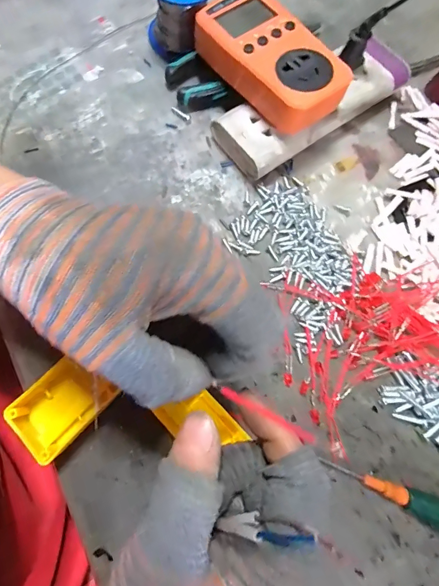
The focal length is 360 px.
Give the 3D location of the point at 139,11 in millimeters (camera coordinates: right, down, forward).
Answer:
(-80, -285, 327)

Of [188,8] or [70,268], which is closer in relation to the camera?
[70,268]

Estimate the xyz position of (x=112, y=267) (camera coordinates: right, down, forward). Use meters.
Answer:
(-0.040, -0.010, 0.129)

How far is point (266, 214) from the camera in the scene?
0.303 meters

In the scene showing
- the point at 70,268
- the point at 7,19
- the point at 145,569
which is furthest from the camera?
the point at 7,19

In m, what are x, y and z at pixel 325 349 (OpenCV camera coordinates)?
(0.074, 0.037, 0.287)

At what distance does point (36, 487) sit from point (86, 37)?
1.386ft

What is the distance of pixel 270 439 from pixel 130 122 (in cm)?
27.5

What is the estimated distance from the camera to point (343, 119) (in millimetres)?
312

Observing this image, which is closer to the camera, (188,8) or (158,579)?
(158,579)

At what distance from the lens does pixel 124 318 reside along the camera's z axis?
134 mm

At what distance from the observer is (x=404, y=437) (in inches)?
11.25

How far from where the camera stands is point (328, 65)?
26.6 centimetres

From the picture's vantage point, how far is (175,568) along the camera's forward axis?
0.486 feet

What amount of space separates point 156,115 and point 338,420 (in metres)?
0.285

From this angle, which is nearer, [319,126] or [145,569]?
[145,569]

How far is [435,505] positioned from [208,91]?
344 millimetres

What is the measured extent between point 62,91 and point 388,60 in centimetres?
29.3

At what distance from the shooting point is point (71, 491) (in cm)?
24.1

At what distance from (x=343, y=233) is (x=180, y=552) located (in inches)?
9.68

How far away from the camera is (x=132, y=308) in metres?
0.134

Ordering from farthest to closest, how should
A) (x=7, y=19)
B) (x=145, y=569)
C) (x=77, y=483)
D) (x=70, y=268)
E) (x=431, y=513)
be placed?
(x=7, y=19)
(x=431, y=513)
(x=77, y=483)
(x=145, y=569)
(x=70, y=268)

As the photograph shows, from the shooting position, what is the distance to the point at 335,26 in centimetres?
35.9
